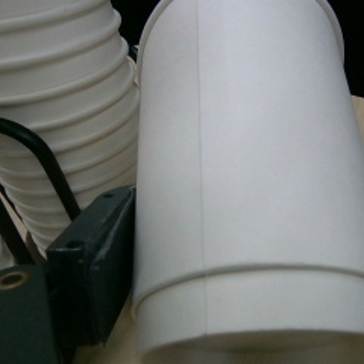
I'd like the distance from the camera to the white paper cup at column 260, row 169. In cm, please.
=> About 6.8 cm
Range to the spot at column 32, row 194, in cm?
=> About 17.6 cm
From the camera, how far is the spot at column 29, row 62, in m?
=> About 0.132 m
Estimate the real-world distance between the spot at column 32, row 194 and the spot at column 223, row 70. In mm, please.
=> About 132 mm
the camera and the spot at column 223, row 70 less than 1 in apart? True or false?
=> False
